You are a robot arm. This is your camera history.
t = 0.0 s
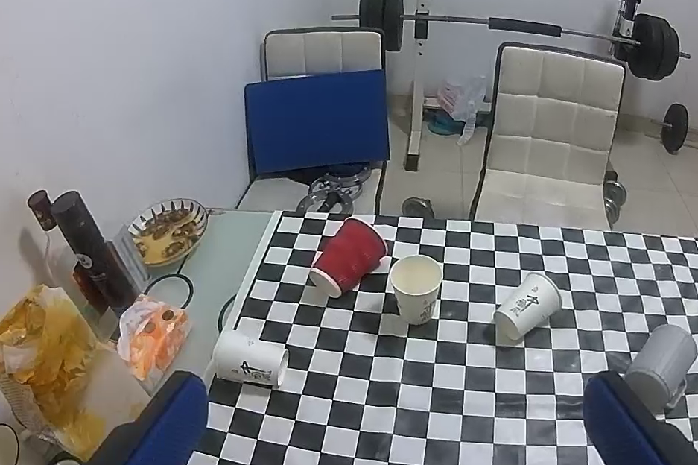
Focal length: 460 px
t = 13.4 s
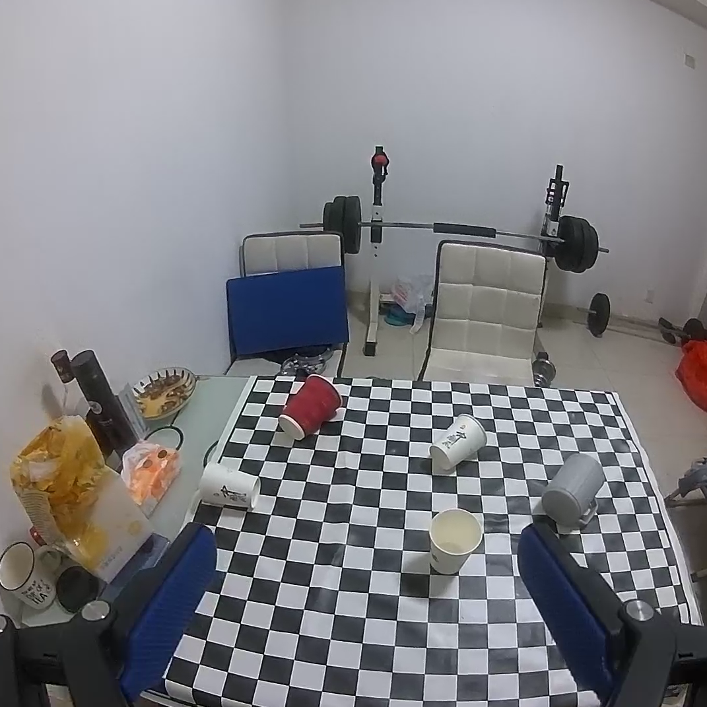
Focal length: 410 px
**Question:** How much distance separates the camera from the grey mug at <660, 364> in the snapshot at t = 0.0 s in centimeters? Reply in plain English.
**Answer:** The distance between the lens and the grey mug at <660, 364> in the snapshot at t = 0.0 s is 54.5 cm.

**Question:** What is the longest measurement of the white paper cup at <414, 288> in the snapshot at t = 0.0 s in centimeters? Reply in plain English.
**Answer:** End to end, the white paper cup at <414, 288> in the snapshot at t = 0.0 s spans about 10.4 cm.

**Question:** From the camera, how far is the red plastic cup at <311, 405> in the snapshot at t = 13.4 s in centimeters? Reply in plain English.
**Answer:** The estimated depth of the red plastic cup at <311, 405> in the snapshot at t = 13.4 s from the camera is 75.3 cm.

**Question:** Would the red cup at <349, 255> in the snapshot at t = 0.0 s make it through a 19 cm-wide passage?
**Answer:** Yes

